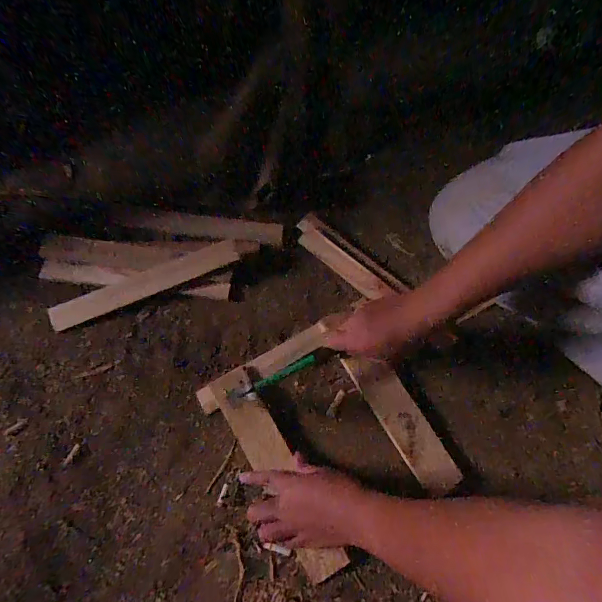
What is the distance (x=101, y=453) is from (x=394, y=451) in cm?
40.1

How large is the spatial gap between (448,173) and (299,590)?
0.590 meters

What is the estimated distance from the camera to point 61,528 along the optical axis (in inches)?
19.78

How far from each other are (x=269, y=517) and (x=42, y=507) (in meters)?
0.297

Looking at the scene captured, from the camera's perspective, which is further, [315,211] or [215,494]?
[315,211]

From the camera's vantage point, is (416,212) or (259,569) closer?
(259,569)

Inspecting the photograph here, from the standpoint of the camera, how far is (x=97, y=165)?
53.8cm

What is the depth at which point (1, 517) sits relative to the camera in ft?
1.634

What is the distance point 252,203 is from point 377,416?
370mm

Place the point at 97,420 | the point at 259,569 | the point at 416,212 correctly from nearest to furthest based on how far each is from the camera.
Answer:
the point at 259,569 < the point at 97,420 < the point at 416,212

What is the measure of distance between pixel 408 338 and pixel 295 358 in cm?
16.5

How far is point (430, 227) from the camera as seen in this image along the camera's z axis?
0.623 metres

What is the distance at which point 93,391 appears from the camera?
567 mm

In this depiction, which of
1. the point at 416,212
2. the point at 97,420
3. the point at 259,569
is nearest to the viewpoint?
the point at 259,569

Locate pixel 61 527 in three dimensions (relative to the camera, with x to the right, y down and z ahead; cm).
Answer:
(-30.7, 29.0, 50.3)

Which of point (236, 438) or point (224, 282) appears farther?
point (224, 282)

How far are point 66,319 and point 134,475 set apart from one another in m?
0.246

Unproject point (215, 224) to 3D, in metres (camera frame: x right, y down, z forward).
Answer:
(-0.134, -0.119, 0.634)

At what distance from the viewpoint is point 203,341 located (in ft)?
1.956

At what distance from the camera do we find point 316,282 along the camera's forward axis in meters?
0.637

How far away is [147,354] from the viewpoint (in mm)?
590

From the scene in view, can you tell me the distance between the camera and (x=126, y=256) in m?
0.602

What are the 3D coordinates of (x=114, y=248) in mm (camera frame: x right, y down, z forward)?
(-276, -77, 598)
